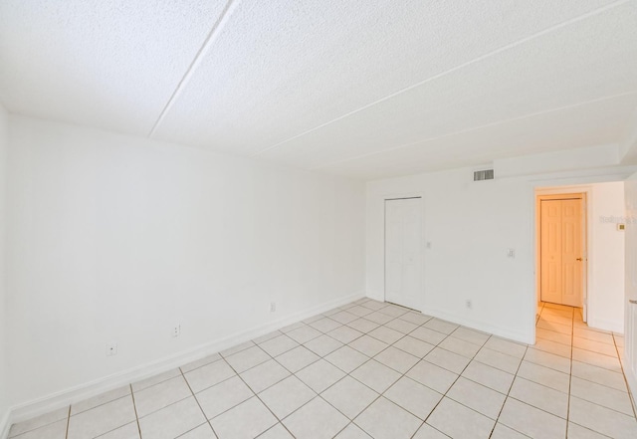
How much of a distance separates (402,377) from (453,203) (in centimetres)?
259

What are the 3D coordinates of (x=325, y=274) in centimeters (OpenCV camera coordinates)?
(13, 96, 430)

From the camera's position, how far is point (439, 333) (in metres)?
3.41

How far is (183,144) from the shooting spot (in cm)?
273

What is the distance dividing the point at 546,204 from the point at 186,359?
6485 mm

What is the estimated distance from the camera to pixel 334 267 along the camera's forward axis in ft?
14.6

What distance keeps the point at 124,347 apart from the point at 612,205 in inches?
252

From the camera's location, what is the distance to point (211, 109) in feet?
6.12

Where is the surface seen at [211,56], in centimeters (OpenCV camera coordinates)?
(-54, -82, 124)

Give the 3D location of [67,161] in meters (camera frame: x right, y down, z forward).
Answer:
(-2.17, -0.50, 2.13)

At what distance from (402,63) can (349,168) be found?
8.41 ft

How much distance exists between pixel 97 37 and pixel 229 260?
241 cm

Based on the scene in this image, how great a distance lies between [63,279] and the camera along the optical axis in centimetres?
211

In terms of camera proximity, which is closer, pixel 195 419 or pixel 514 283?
pixel 195 419

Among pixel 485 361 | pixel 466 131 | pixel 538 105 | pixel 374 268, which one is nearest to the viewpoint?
pixel 538 105

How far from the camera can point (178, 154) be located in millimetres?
2730

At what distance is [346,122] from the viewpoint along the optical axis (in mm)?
2084

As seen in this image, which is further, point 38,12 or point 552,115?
point 552,115

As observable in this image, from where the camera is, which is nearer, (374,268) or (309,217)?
(309,217)

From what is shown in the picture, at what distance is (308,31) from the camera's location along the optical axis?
1.08 m

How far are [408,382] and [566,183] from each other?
2965 mm

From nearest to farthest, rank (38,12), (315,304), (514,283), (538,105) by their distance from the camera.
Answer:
(38,12) → (538,105) → (514,283) → (315,304)

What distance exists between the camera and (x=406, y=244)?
4457mm
